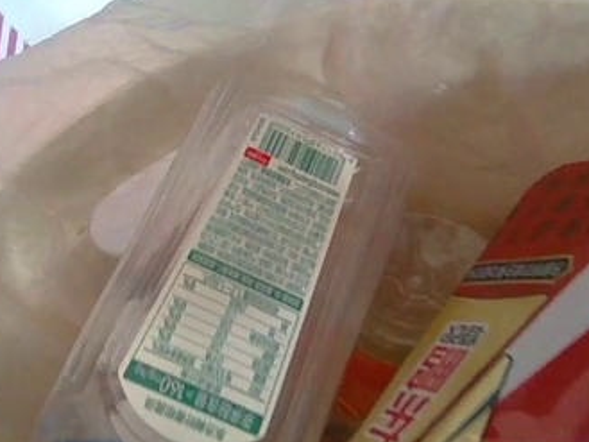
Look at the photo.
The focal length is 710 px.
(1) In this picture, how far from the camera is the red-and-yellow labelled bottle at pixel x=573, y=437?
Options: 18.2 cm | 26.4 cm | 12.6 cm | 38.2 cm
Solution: 12.6 cm
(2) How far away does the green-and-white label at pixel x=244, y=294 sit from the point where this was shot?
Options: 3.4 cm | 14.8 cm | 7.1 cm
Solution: 14.8 cm
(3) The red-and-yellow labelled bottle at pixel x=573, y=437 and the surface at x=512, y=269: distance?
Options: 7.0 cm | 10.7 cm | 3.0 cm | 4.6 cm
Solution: 4.6 cm
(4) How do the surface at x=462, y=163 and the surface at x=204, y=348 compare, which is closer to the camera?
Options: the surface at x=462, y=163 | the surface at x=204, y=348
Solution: the surface at x=204, y=348
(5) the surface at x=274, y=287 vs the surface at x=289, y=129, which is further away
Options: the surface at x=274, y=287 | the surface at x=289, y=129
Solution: the surface at x=289, y=129
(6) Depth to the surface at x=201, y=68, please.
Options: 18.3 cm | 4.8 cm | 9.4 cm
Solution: 18.3 cm
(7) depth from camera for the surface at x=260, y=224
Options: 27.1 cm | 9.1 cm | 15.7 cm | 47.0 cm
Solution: 15.7 cm
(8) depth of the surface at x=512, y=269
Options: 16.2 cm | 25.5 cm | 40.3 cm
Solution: 16.2 cm
